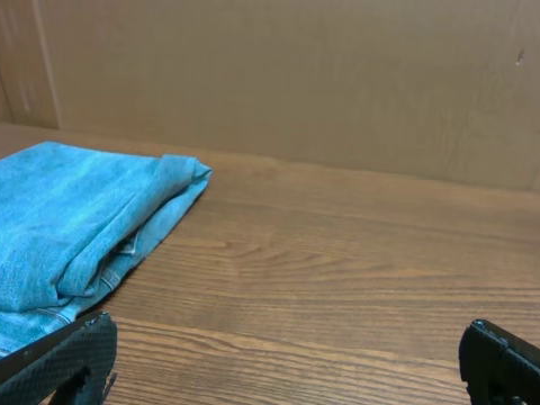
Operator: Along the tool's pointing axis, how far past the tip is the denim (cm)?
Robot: 22.7
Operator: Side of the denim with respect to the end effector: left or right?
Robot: left
